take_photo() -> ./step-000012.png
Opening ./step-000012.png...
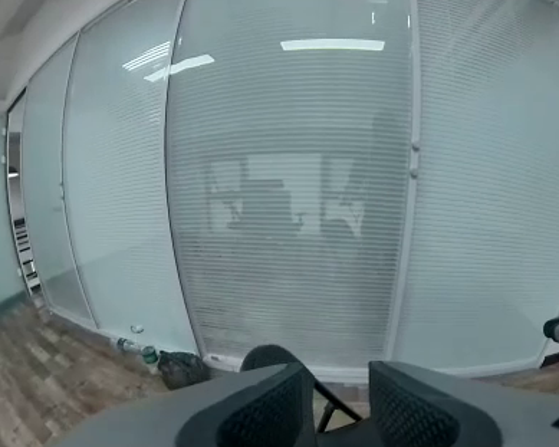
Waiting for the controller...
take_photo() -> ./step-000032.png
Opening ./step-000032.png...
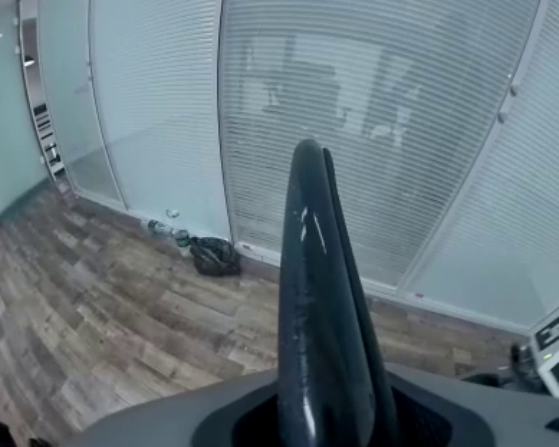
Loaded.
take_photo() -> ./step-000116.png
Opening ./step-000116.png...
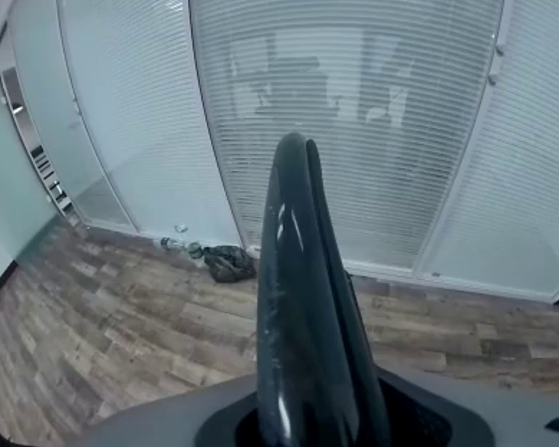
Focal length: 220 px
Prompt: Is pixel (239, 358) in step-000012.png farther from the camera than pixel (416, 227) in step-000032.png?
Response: Yep.

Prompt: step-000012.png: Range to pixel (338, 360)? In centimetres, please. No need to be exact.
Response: About 100 cm.

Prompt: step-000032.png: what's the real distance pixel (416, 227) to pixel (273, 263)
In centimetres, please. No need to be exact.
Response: About 90 cm.

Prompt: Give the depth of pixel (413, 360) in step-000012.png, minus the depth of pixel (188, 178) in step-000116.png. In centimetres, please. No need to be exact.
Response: -42 cm.

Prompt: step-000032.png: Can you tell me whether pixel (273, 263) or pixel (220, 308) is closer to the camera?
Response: Pixel (220, 308).

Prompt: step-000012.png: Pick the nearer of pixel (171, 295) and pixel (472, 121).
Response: Pixel (472, 121).

